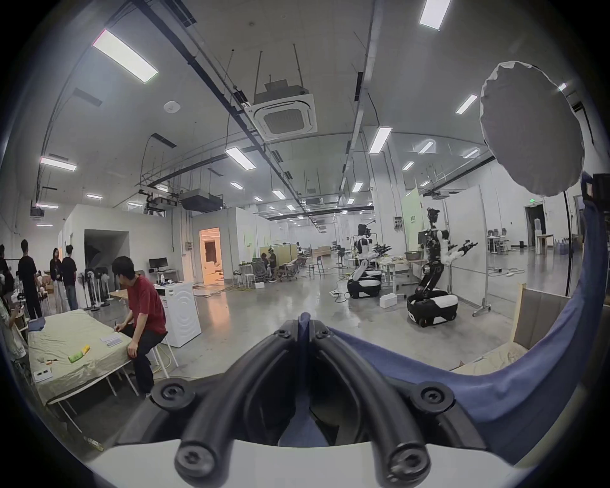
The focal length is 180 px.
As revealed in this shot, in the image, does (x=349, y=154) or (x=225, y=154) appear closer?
(x=225, y=154)

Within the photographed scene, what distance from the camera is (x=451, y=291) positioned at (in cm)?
254.6

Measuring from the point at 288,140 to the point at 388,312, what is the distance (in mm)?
6438

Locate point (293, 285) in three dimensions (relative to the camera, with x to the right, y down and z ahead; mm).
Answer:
(-382, 1319, 5705)

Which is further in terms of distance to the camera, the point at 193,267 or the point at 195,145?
the point at 193,267

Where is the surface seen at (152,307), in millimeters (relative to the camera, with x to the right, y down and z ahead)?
(-1339, 552, 1148)

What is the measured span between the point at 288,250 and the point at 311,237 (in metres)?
1.16

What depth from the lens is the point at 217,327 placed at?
264.4cm

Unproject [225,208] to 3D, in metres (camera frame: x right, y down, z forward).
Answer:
(-3.407, -1.557, 7.100)

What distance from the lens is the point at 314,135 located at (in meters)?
5.88

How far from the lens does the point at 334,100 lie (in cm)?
410.7

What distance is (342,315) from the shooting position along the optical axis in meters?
2.88

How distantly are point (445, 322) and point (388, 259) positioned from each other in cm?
180.3

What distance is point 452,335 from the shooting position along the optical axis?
1.48 meters

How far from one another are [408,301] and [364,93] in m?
4.13

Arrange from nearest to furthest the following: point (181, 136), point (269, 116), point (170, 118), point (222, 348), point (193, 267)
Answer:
point (222, 348)
point (269, 116)
point (170, 118)
point (181, 136)
point (193, 267)

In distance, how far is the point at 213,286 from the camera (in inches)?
249.93

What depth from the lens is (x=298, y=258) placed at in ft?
22.86

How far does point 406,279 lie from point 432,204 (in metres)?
2.38

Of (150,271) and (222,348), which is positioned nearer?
(222,348)

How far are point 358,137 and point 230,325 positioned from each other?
284.49 inches

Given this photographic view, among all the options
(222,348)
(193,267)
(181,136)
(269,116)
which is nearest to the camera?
(222,348)

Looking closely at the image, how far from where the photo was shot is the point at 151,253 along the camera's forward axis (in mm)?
5326
